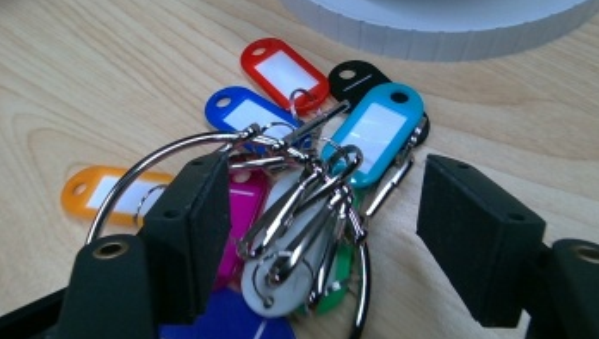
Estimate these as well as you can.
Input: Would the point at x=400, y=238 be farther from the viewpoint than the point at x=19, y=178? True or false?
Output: False.
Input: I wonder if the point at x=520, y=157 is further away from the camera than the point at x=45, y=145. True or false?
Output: False.
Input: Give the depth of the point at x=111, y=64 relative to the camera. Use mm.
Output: 171 mm.
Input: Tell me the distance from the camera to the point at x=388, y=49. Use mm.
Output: 152 mm.
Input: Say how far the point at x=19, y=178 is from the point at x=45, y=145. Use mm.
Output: 16 mm.
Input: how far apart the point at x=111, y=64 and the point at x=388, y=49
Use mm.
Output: 125 mm.
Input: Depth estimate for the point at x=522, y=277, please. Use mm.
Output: 69 mm.
